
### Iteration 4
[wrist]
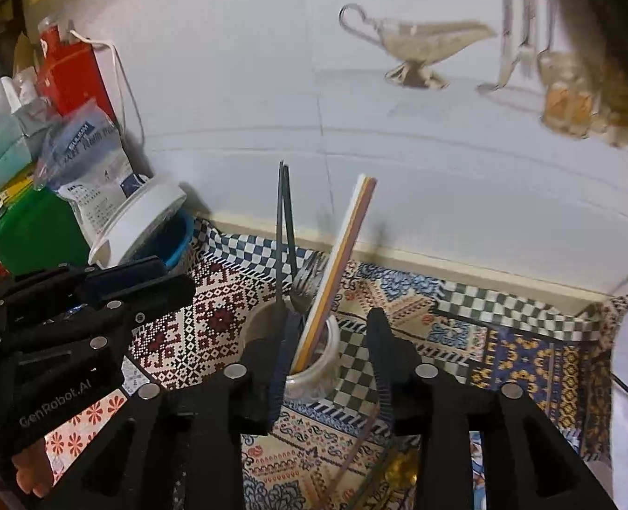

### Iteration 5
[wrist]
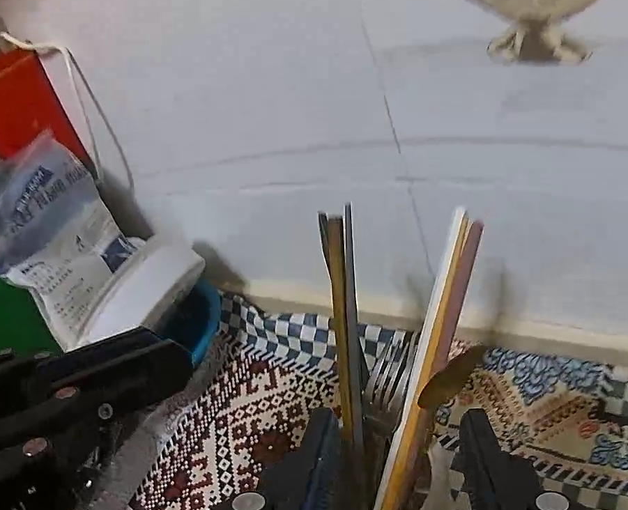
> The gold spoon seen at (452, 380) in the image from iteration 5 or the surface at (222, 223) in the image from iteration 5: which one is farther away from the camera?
surface at (222, 223) in the image from iteration 5
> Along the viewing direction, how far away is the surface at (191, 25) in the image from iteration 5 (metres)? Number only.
0.289
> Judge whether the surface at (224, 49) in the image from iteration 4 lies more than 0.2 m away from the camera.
yes
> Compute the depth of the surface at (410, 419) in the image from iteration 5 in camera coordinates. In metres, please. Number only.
0.214
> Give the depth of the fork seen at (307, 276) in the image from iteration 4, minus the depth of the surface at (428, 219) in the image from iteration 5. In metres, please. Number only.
0.095
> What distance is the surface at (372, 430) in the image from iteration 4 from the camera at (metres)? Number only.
0.250
